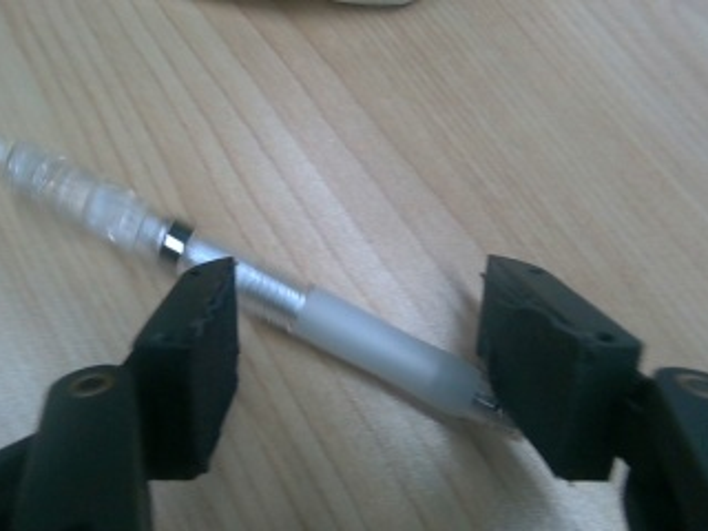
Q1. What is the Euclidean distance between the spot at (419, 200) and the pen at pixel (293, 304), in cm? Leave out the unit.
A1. 4.3

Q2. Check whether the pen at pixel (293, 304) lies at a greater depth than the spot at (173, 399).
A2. Yes.

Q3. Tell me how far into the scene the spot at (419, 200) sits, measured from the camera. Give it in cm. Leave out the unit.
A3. 12.4

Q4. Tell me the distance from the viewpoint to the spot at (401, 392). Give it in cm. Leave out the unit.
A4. 10.6

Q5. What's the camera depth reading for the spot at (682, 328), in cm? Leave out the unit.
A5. 11.4

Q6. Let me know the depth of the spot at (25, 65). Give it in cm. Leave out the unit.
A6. 13.7

